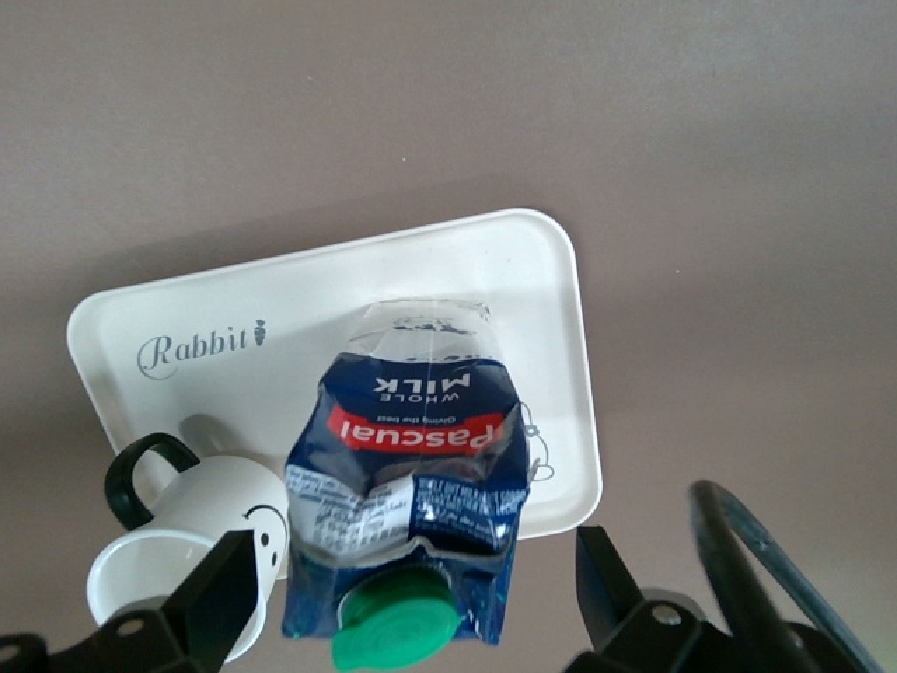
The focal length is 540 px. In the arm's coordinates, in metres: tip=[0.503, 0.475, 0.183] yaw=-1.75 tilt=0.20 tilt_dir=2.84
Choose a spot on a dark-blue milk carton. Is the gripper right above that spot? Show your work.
Dark-blue milk carton: at (412, 447)
Where the gripper would land: (416, 536)
Offset right in the image ~ 0.000 m
Offset up in the image ~ 0.026 m
Image right, in the arm's axes = (cos(yaw), sin(yaw)) = (cos(-1.75), sin(-1.75)) = (-0.178, -0.984)
Image up, in the arm's axes = (-sin(yaw), cos(yaw)) = (0.984, -0.178)
Move = offset right * image right + offset up * image up = 0.000 * (-0.178, -0.984) + 0.026 * (0.984, -0.178) = (0.026, -0.005) m
Goal = tip + move = (0.503, 0.475) + (0.026, -0.005) = (0.529, 0.470) m
Distance to move = sqrt(0.026**2 + (-0.005)**2) = 0.026 m
Lined up (within 0.02 m)? 0.026 >= 0.02, so no
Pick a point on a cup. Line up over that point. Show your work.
Cup: at (195, 539)
Where the gripper would land: (416, 536)
Offset right in the image ~ -0.123 m
Offset up in the image ~ -0.075 m
Image right, in the arm's axes = (cos(yaw), sin(yaw)) = (cos(-1.75), sin(-1.75)) = (-0.178, -0.984)
Image up, in the arm's axes = (-sin(yaw), cos(yaw)) = (0.984, -0.178)
Move = offset right * image right + offset up * image up = -0.123 * (-0.178, -0.984) + (-0.075) * (0.984, -0.178) = (-0.052, 0.134) m
Goal = tip + move = (0.503, 0.475) + (-0.052, 0.134) = (0.451, 0.609) m
Distance to move = sqrt((-0.052)**2 + 0.134**2) = 0.144 m
Lined up before moving (within 0.02 m)? 0.144 >= 0.02, so no
